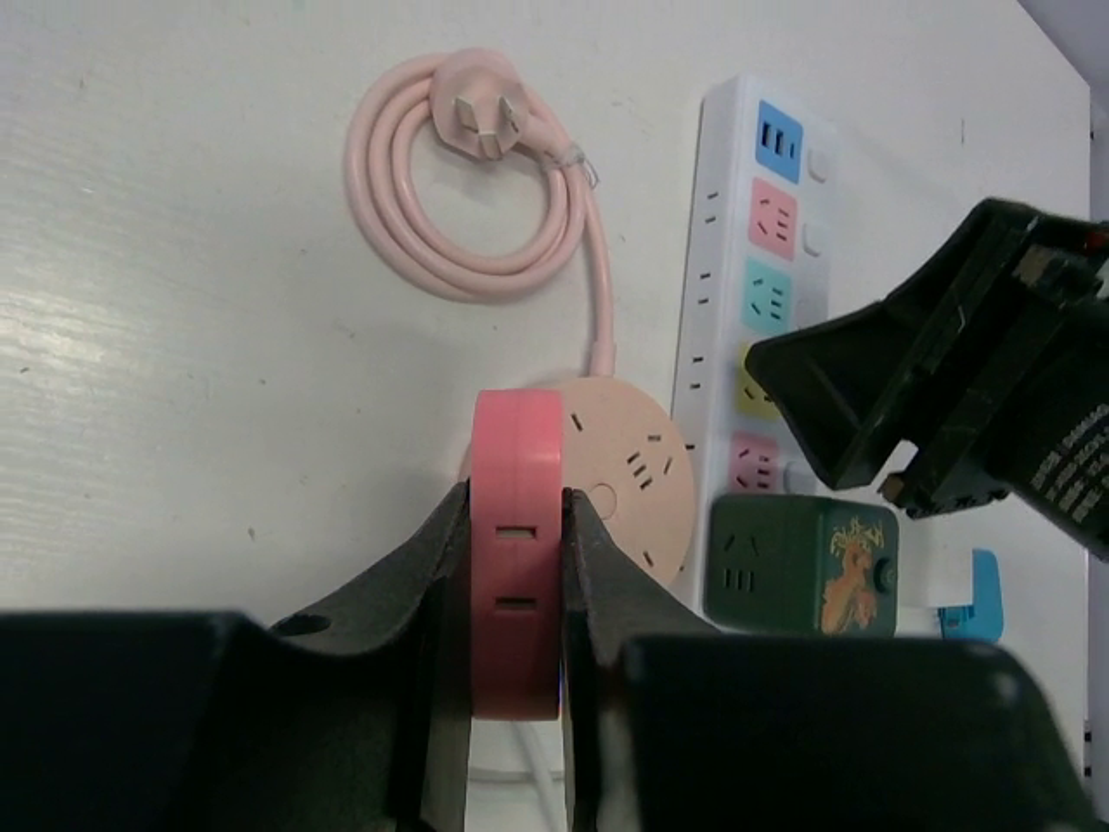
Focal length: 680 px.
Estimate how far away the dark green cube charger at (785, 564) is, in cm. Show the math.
Actual size ≈ 7.4 cm
Opposite edges: (708, 562), (897, 567)
Apparent size = √((897 - 708)² + (567 - 562)²) = 189 px
Depth = focal length · actual size / apparent size = 680 · 7.4 / 189 = 26.6 cm
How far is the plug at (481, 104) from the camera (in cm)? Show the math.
Actual size ≈ 3.6 cm
Opposite edges: (430, 104), (527, 104)
Apparent size = 527 - 430 = 97 px
Depth = focal length · actual size / apparent size = 680 · 3.6 / 97 = 25.2 cm
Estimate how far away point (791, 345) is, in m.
0.263
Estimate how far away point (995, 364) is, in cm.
19.0
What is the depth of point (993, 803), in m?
0.031
